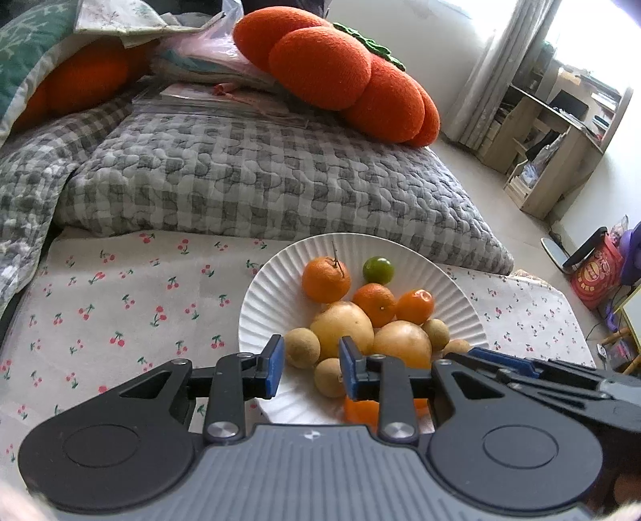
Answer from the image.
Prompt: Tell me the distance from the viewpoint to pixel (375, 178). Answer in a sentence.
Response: It's 12.8 inches away.

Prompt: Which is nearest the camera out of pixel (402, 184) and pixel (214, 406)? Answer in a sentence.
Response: It's pixel (214, 406).

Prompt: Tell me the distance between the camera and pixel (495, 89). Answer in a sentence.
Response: Pixel (495, 89) sits about 61.0 inches away.

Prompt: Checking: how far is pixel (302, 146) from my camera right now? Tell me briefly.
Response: Estimated at 12.8 inches.

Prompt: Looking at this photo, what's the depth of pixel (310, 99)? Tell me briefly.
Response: Estimated at 13.1 inches.

